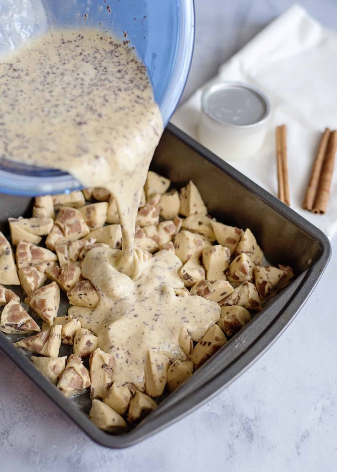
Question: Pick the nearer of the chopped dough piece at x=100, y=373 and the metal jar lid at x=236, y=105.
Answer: chopped dough piece

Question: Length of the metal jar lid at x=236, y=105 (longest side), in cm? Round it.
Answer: 6

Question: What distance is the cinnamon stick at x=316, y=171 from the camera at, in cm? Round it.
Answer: 71

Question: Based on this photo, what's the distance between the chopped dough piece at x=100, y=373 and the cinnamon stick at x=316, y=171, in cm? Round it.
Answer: 27

